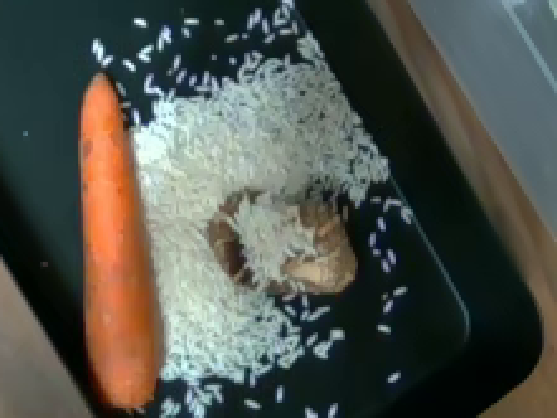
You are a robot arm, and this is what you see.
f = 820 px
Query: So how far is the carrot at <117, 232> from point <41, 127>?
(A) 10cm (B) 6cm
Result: (B)
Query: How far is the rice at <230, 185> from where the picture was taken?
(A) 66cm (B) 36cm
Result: (B)
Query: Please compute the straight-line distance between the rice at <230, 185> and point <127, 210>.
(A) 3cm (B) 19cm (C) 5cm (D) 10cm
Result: (C)
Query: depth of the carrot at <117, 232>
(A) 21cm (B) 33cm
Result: (B)
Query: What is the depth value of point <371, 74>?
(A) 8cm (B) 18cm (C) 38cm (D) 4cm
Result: (C)
